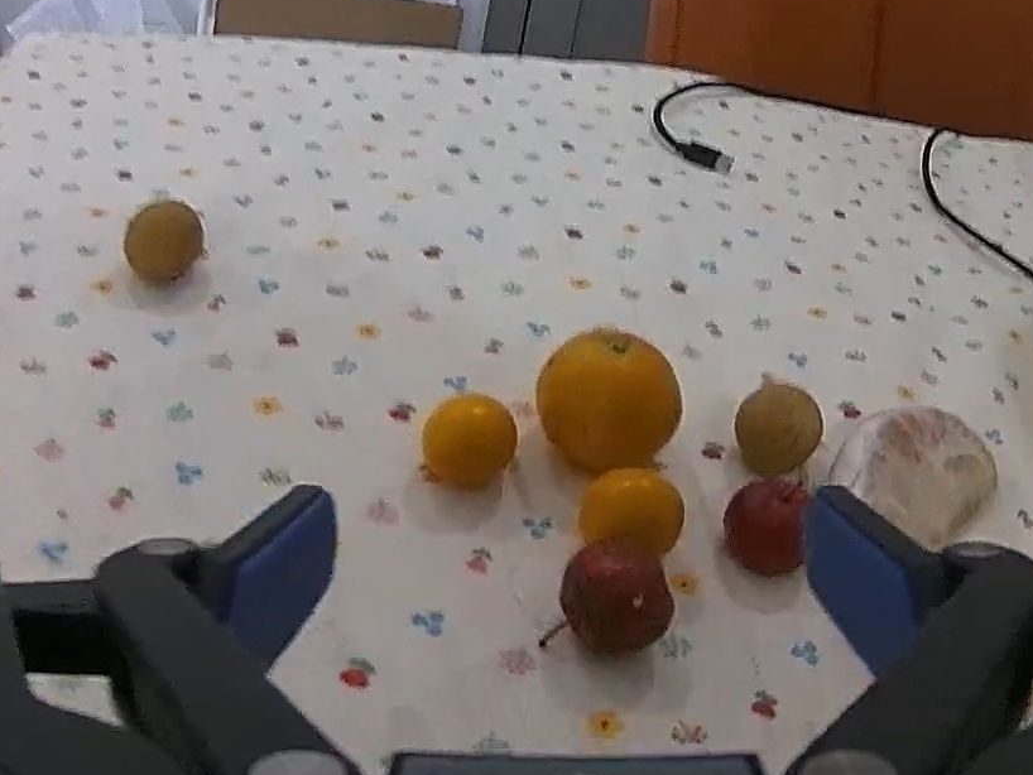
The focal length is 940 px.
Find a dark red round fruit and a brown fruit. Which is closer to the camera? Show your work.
Dark red round fruit: at (763, 515), depth ~ 22.4 cm
Brown fruit: at (167, 236), depth ~ 27.7 cm
Comparison: 22.4 < 27.7
Closer: dark red round fruit
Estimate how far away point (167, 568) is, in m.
0.091
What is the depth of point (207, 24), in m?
1.580
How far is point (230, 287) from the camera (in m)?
0.289
